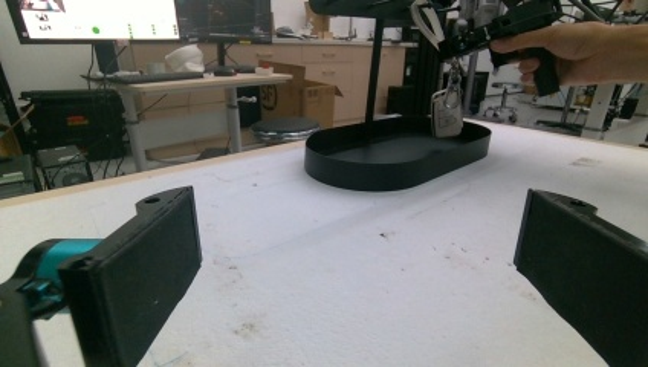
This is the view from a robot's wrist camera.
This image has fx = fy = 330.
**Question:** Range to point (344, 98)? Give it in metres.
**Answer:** Approx. 3.082 m

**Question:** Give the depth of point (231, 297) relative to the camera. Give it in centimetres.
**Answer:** Approx. 19.4 cm

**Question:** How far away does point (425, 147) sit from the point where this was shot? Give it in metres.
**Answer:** Approx. 0.491 m

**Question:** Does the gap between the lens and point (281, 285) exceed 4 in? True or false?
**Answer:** True

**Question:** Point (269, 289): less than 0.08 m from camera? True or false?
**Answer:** False

